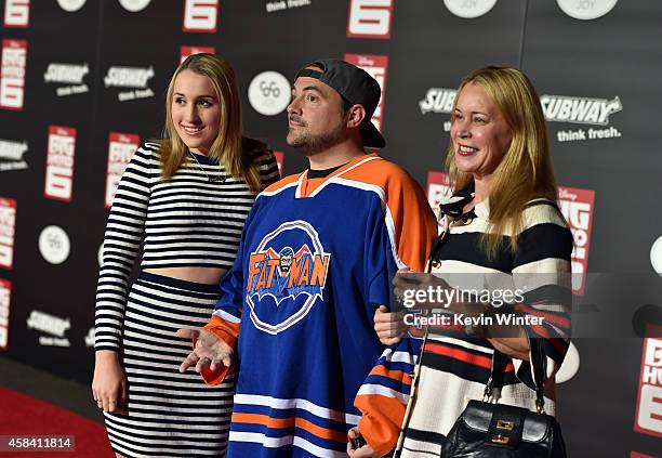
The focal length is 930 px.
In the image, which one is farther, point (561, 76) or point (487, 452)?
point (561, 76)

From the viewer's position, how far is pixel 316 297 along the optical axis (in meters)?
2.02

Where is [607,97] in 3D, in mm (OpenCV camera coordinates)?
(969, -459, 3273)

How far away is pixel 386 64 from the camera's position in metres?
3.96

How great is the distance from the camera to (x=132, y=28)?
16.5 ft

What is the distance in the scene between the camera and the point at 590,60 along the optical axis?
332cm

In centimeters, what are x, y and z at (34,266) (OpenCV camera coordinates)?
(-175, 22, 551)

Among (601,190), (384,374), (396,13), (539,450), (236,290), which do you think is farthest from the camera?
(396,13)

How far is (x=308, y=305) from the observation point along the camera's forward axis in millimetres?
2023

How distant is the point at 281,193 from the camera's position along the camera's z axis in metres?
2.18

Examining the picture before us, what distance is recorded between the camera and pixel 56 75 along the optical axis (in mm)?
5363

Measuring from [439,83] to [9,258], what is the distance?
314 centimetres

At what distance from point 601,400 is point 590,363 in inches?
5.3

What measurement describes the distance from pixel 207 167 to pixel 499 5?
165 centimetres

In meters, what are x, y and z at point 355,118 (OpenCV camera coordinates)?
(0.06, -0.25, 2.14)

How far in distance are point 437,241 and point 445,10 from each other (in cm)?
214

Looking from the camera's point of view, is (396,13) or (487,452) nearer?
(487,452)

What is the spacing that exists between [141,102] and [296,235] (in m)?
3.09

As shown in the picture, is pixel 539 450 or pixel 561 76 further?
pixel 561 76

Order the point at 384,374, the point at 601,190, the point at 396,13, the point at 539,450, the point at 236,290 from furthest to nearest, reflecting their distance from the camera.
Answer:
the point at 396,13 > the point at 601,190 > the point at 236,290 > the point at 384,374 > the point at 539,450

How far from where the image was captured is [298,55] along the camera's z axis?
14.1 ft

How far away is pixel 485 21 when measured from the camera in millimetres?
3627

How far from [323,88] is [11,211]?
13.2 feet
